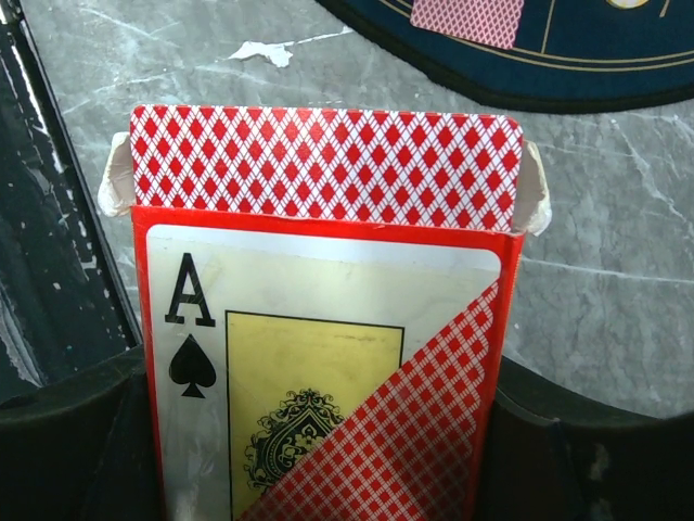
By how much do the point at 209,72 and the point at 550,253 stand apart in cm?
24.7

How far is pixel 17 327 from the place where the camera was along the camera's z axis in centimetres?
29.3

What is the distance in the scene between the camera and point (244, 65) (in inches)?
10.54

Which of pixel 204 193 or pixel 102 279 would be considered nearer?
pixel 204 193

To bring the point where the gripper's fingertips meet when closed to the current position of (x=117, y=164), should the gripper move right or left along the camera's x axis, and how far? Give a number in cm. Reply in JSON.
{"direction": "left", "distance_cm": 3.1}

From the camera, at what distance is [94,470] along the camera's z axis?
0.230 ft

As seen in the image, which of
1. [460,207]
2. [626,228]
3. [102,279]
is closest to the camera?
[460,207]

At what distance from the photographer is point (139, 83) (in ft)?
0.866

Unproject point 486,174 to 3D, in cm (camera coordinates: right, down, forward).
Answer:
(2.1, -1.3, 7.2)

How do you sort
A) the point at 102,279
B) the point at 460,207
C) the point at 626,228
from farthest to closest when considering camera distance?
the point at 626,228 > the point at 102,279 > the point at 460,207

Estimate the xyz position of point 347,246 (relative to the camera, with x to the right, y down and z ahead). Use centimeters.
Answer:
(0.0, -0.2, 7.6)

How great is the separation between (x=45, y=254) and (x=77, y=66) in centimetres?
11.4

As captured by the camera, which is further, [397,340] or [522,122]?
[522,122]

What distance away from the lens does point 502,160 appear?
71 mm

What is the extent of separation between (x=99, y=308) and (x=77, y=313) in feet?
0.045

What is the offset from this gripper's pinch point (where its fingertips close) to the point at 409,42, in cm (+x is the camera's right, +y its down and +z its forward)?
(4.4, -14.3, 12.0)

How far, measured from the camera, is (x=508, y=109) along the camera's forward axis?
29.0 centimetres

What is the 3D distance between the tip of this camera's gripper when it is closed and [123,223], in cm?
19.3

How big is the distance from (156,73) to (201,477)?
24.1cm

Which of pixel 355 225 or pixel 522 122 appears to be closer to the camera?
pixel 355 225

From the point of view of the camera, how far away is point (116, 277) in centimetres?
29.5

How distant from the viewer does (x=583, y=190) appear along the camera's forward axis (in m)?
0.312

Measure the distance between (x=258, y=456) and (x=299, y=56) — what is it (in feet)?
0.781

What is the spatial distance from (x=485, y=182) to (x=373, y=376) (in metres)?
0.037

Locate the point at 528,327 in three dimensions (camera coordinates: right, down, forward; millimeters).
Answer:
(130, 48, 338)

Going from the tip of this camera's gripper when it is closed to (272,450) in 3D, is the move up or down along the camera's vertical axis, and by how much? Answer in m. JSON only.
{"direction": "down", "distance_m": 0.018}

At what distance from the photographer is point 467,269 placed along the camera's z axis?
7.5 cm
